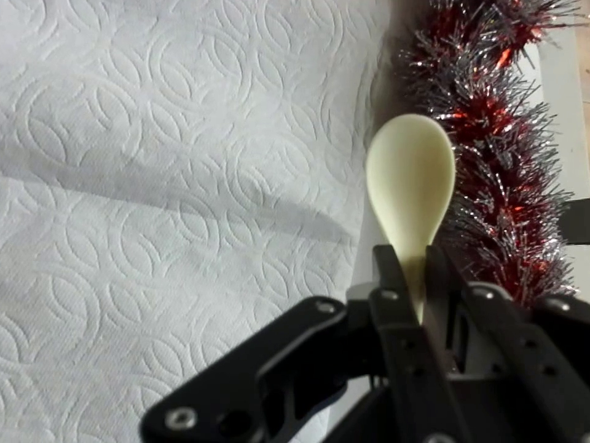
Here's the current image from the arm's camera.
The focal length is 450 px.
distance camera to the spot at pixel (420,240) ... 17cm
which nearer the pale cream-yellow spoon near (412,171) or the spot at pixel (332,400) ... The spot at pixel (332,400)
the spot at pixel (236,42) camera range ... 28cm
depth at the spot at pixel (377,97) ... 31cm
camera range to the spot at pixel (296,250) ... 28cm
